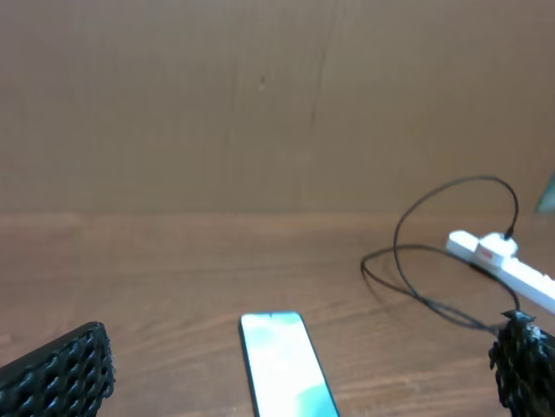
remaining stroke from the fingertips to the smartphone located at (289, 388): 178 millimetres
wrist-cam vertical offset from the gripper axis to the smartphone located at (289, 388): 242 millimetres down
